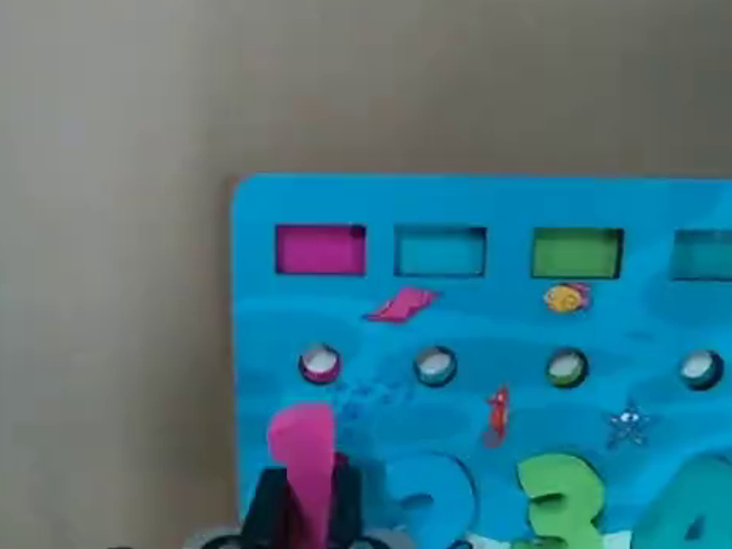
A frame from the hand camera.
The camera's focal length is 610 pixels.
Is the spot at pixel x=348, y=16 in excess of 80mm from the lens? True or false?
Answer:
True.
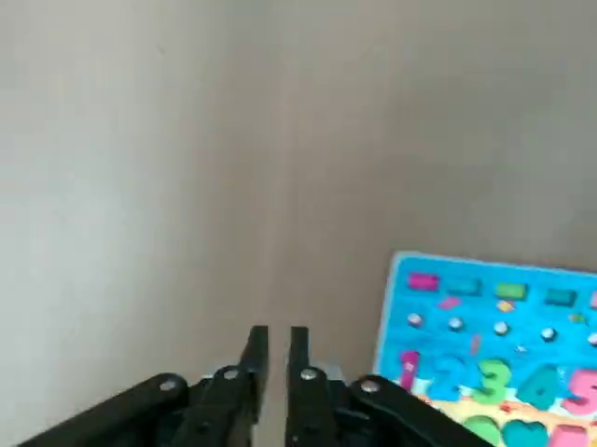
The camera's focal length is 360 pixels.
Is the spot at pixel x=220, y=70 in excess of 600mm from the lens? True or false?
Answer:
False.
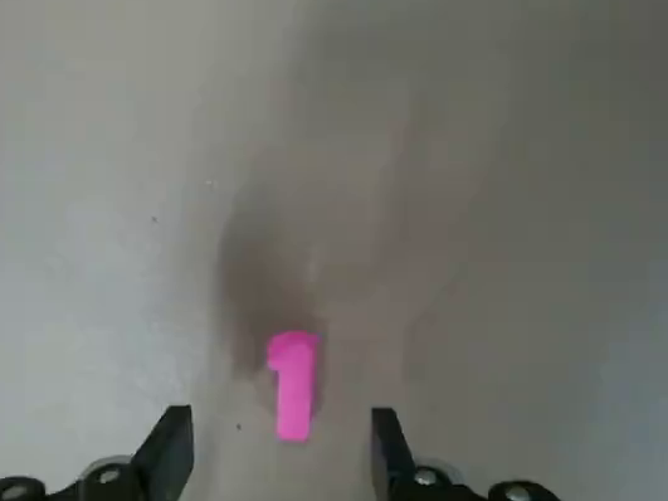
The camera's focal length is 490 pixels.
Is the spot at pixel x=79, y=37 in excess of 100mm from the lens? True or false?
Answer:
True.
